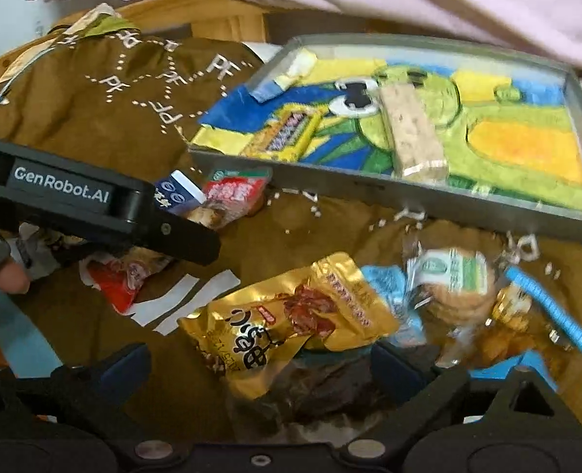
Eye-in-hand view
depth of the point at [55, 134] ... 30.8 cm
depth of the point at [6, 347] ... 16.0 cm
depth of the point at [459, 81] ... 35.7 cm
